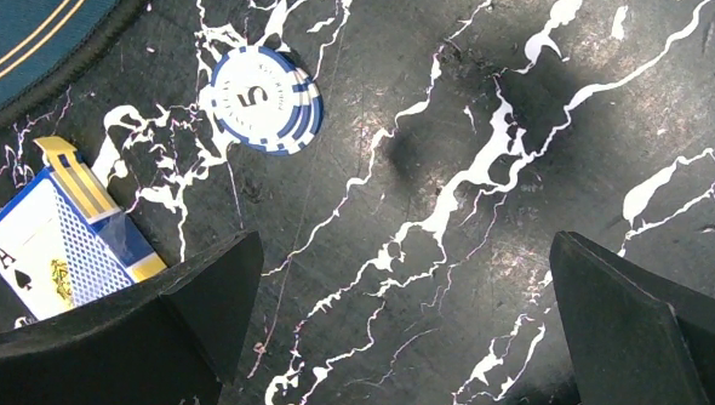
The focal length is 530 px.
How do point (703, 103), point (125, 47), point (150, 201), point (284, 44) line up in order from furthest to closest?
point (150, 201) → point (125, 47) → point (284, 44) → point (703, 103)

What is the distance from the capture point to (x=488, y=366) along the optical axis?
9.11 inches

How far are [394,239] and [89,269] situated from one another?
142 mm

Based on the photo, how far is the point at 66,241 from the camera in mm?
255

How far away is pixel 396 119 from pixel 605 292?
4.89 inches

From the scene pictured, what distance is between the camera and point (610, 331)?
102 mm

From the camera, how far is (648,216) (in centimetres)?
19.1

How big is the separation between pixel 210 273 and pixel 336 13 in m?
0.127

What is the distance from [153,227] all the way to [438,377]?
152 millimetres

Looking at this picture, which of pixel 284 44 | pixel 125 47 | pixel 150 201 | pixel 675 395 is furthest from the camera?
pixel 150 201

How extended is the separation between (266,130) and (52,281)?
13.4 cm

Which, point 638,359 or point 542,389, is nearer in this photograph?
point 638,359

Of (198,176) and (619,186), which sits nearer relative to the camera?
(619,186)

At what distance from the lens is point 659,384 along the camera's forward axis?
8.1cm

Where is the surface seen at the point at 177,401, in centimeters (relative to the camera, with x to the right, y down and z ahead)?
(-3.3, 3.7, 10.3)

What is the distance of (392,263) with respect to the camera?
231 mm

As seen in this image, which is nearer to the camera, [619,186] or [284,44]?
[619,186]

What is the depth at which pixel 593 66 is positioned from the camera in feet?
0.597

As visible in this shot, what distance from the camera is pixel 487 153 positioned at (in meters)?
0.204

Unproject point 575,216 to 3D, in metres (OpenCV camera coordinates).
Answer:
(0.086, 0.006, 0.200)

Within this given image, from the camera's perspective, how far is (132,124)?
0.250m

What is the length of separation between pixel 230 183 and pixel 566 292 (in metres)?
0.160

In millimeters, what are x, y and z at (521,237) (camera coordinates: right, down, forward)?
(67, 14, 209)
